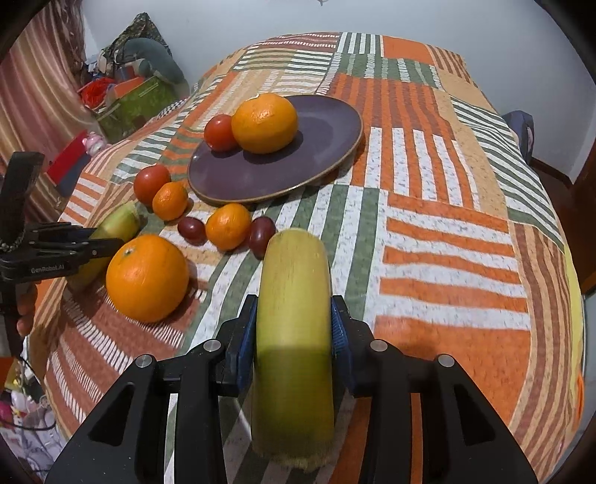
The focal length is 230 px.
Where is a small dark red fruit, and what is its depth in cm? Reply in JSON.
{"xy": [263, 229], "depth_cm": 14.6}
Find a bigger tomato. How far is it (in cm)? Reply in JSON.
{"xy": [218, 135], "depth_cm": 22.2}
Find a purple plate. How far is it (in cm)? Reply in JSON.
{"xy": [330, 126], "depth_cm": 21.5}
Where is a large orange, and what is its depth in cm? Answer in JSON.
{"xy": [148, 273], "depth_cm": 11.7}
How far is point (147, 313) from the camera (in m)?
0.120
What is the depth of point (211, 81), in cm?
42.0
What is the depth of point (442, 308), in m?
0.107
